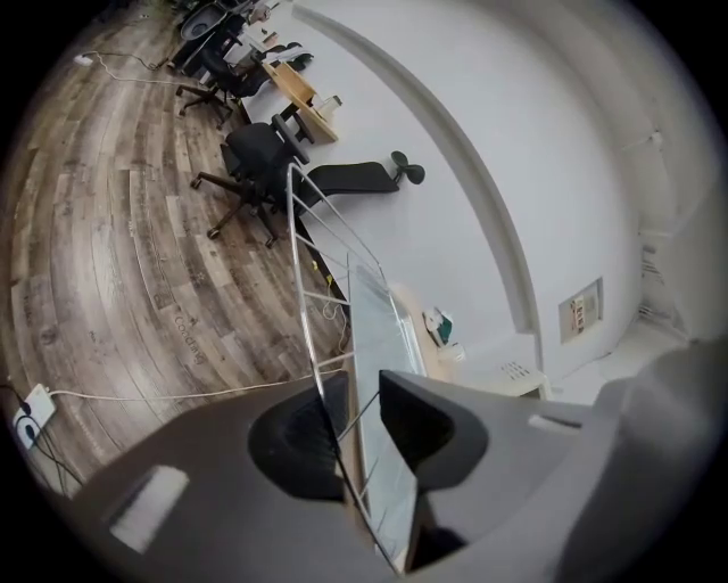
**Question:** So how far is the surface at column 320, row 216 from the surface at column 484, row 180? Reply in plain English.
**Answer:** The distance separating the surface at column 320, row 216 and the surface at column 484, row 180 is roughly 1238 millimeters.

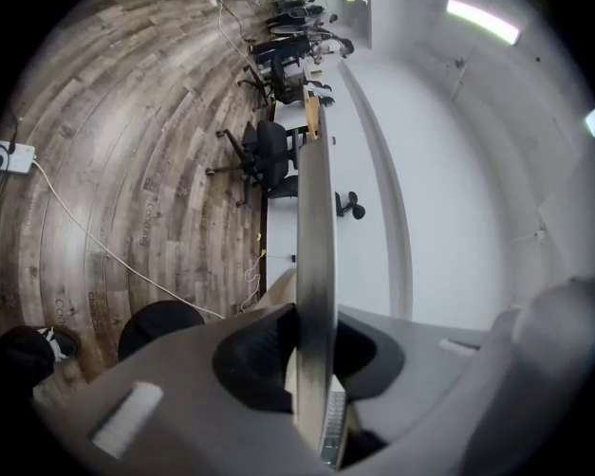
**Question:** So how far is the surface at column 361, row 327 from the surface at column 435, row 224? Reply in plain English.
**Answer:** The distance separating the surface at column 361, row 327 and the surface at column 435, row 224 is roughly 1533 millimeters.

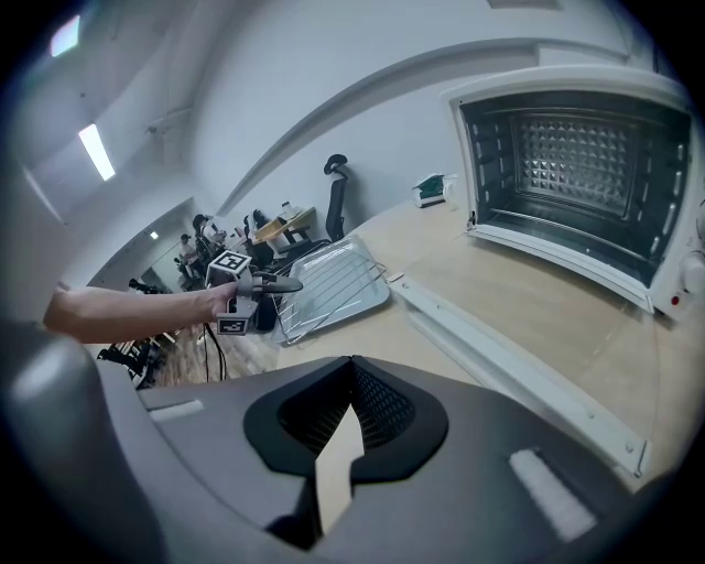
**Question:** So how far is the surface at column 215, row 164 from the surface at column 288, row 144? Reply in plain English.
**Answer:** The distance separating the surface at column 215, row 164 and the surface at column 288, row 144 is roughly 1611 millimeters.

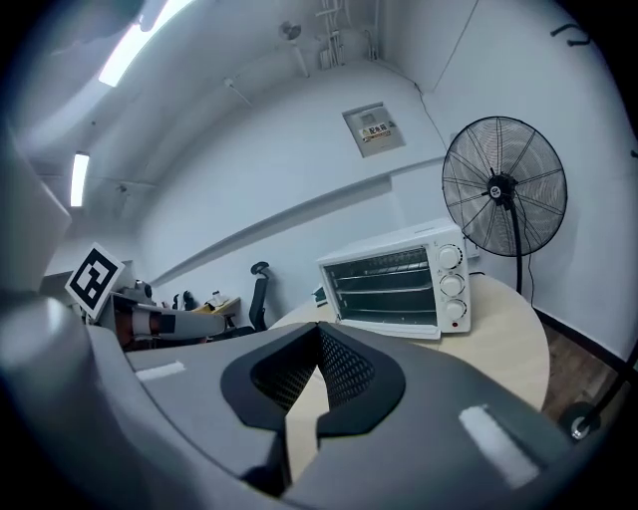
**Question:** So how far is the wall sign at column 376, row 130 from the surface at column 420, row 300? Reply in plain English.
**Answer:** The distance separating the wall sign at column 376, row 130 and the surface at column 420, row 300 is roughly 1532 millimeters.

